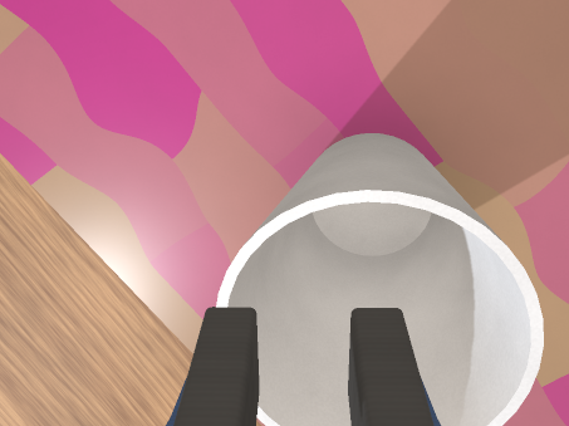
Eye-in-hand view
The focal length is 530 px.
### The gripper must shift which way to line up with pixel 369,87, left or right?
It's right for pixel 369,87.

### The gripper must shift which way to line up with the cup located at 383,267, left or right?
It's right for the cup located at 383,267.

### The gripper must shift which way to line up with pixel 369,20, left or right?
It's right for pixel 369,20.

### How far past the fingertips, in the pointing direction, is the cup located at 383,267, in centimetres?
12.1 cm.

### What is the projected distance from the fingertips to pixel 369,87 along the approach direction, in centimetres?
13.9 cm more.

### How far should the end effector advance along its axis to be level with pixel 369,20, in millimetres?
141 mm.

